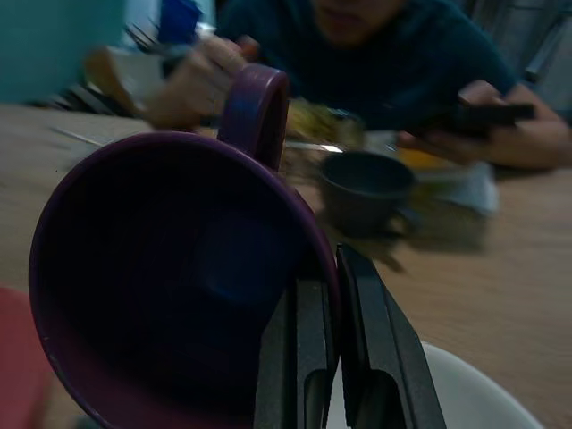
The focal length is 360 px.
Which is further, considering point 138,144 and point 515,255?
point 515,255

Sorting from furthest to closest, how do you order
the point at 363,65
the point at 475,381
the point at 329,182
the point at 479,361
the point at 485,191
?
the point at 363,65 → the point at 485,191 → the point at 329,182 → the point at 479,361 → the point at 475,381

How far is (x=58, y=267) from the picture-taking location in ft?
0.307

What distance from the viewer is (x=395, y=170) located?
0.356m

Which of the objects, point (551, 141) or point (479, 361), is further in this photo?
point (551, 141)

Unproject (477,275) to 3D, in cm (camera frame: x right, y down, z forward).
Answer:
(17.0, 6.0, 31.8)

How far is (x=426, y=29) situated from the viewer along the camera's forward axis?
0.531 metres

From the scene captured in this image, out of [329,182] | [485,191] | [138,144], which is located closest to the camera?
[138,144]

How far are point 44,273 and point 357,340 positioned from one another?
78 millimetres

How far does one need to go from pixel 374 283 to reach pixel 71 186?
0.237ft

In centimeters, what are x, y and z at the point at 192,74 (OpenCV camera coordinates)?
(-9.7, -14.0, 38.0)

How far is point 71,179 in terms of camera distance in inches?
3.32

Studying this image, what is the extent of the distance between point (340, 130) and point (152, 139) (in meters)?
0.423

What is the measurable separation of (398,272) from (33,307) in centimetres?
28.0

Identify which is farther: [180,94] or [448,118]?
[180,94]

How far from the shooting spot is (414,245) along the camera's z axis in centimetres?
34.9

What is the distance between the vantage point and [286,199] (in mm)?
76

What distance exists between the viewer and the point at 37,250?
8.7 centimetres

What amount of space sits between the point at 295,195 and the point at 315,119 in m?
0.429

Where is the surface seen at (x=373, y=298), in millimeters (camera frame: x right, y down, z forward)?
(18, 18, 72)

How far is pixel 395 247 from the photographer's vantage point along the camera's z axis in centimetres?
34.5

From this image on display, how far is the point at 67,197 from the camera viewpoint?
0.086 meters

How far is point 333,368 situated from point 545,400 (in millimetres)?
237
